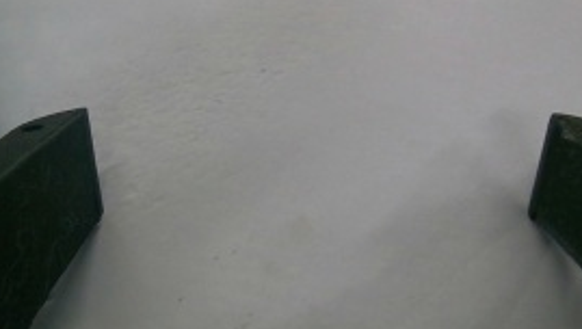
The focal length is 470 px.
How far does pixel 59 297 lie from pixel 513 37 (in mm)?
121

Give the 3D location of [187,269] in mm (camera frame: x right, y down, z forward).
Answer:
(-21, 21, 94)

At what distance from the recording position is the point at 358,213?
0.327 feet

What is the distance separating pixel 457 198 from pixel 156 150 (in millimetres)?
66

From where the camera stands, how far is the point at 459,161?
0.345 ft

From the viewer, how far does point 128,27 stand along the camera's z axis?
117 millimetres

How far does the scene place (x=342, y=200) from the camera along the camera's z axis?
10.1 centimetres

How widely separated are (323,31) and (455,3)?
1.46 inches

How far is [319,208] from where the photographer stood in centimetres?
10.0

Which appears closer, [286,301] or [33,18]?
[286,301]

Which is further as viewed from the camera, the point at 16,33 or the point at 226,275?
the point at 16,33

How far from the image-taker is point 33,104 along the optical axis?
0.354ft

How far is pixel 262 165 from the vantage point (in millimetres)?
103

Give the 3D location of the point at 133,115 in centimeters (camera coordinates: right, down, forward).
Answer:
(-3.6, -1.1, 10.7)

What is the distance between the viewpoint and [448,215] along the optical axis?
10.0 centimetres

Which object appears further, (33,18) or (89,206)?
(33,18)

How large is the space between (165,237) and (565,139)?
7.7cm

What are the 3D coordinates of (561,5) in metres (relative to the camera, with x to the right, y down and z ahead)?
(0.073, -0.043, 0.124)

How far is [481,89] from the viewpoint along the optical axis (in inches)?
4.44

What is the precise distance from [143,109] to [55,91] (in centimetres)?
2.2
